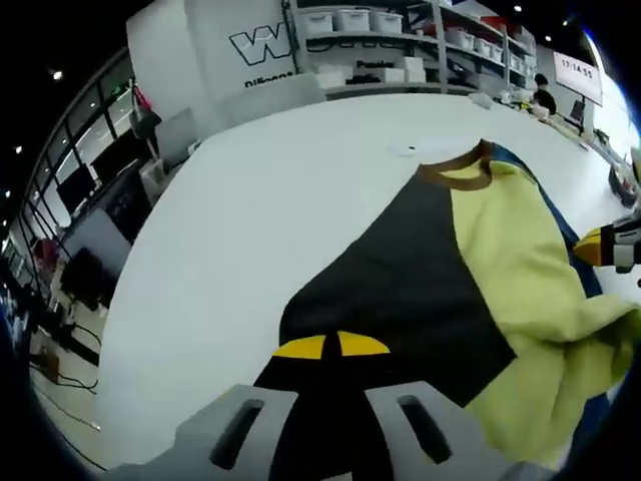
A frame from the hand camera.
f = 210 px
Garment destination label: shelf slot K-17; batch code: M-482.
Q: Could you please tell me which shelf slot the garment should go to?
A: The garment should go to shelf slot K-17.
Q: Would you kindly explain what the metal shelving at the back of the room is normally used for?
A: It is normally used for storing and organising items such as bins and boxes.
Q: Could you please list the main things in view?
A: In view are a multicoloured garment, a white table, gripper jaws with yellow tips, shelves holding bins and boxes, a wall with lettering, a lit display and a person in the background.
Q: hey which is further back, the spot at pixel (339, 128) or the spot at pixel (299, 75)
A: spot at pixel (299, 75)
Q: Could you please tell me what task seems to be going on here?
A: The robot seems to be handling a garment laid out on a table, perhaps to fold or straighten it.
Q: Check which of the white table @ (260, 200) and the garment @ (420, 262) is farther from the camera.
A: white table
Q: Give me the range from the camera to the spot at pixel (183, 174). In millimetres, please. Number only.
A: 423
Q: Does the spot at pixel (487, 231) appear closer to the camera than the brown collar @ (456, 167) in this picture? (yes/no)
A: Yes
